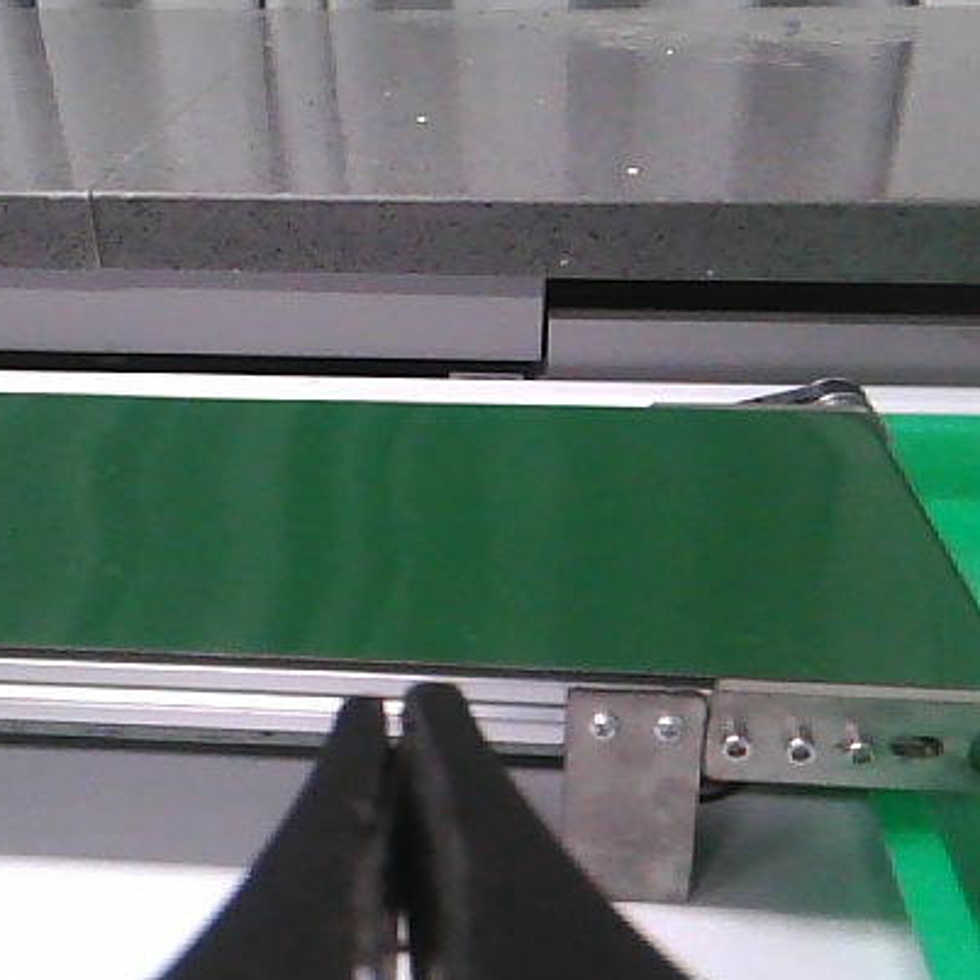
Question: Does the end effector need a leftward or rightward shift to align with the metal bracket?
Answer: right

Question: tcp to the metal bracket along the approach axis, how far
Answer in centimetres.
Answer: 15.5 centimetres

